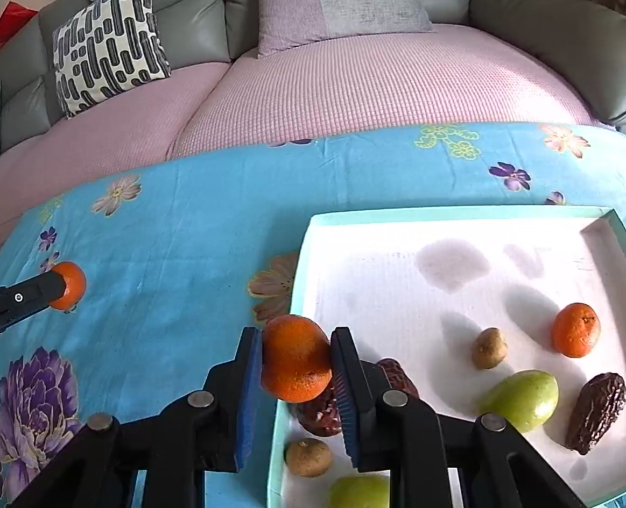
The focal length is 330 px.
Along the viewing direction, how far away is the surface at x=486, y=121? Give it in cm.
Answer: 39.3 centimetres.
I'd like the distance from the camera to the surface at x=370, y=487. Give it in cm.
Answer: 13.8 centimetres.
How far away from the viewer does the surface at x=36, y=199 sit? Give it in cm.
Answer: 53.1 centimetres.
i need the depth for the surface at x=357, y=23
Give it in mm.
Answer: 590 millimetres.
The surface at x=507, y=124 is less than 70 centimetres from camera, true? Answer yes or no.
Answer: Yes.
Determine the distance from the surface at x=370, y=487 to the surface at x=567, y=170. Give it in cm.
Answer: 37.2 centimetres.
